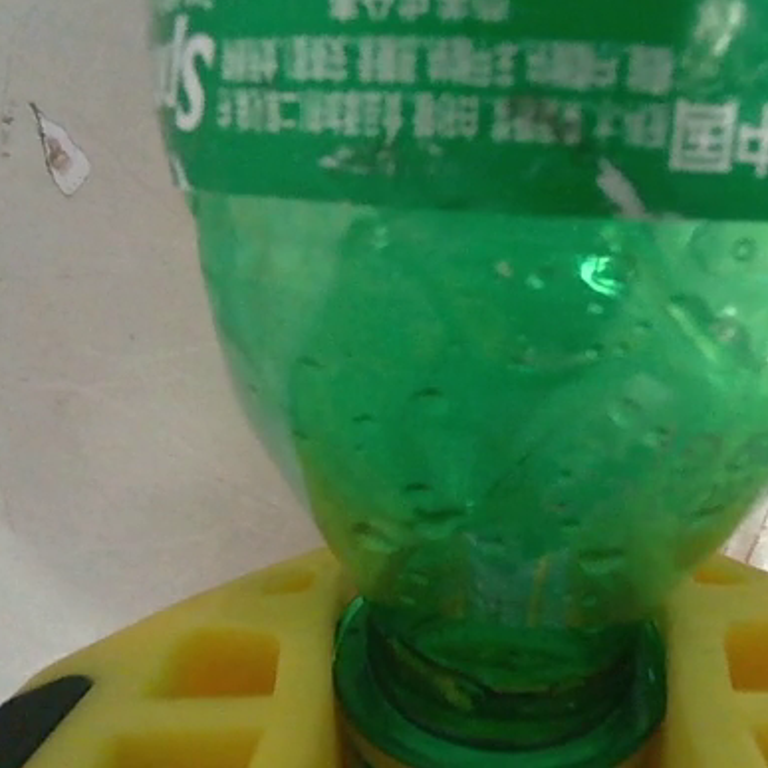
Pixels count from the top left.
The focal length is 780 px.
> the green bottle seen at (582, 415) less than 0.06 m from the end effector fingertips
Yes.
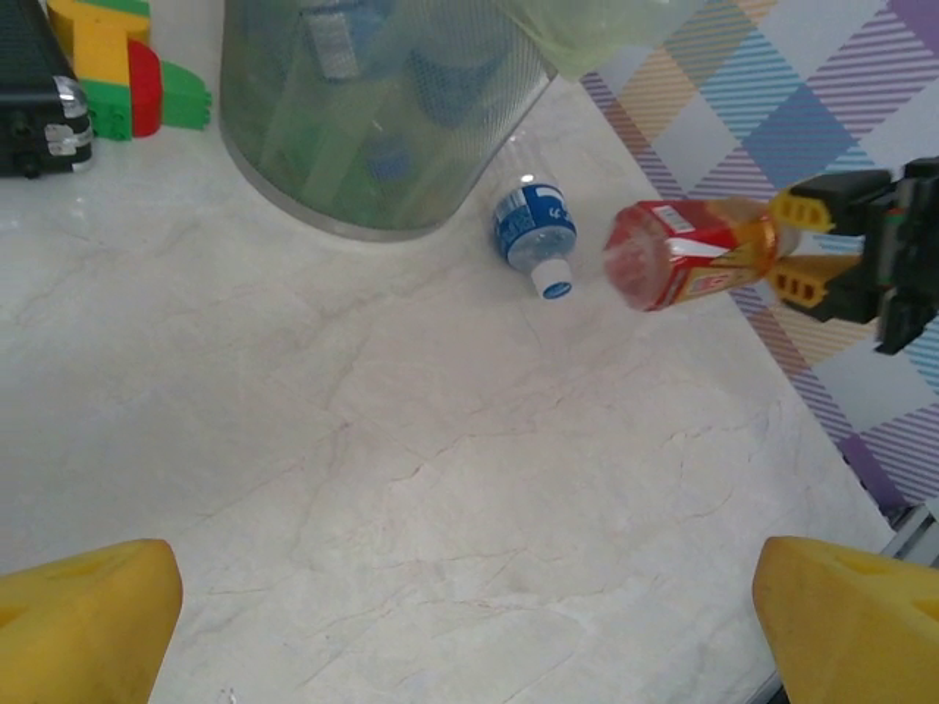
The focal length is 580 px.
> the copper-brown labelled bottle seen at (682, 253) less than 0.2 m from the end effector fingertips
No.
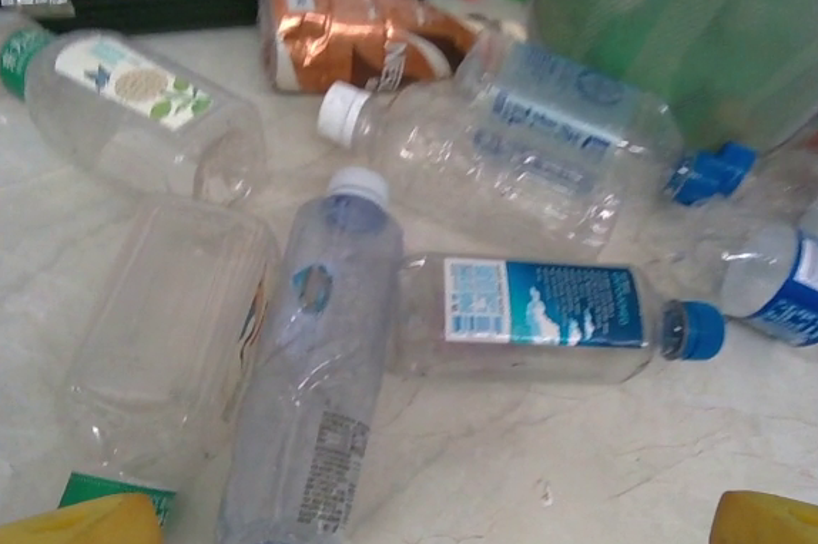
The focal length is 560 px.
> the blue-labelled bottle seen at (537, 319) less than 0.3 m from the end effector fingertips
Yes.
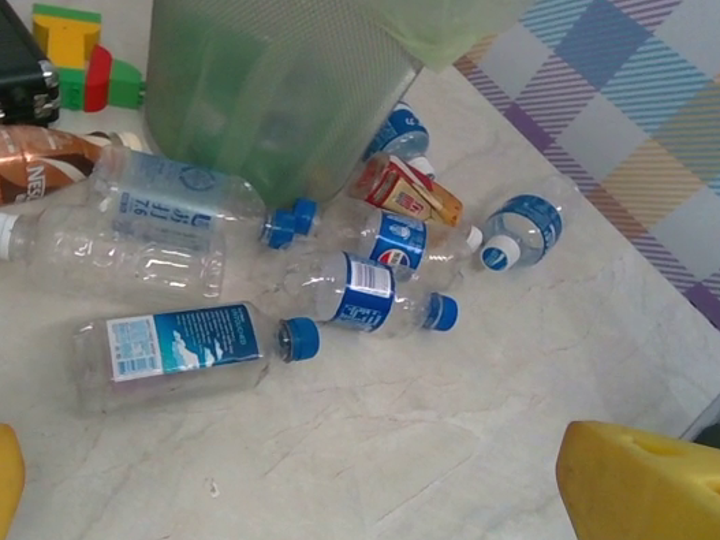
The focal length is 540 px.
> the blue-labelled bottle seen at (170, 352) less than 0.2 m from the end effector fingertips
No.
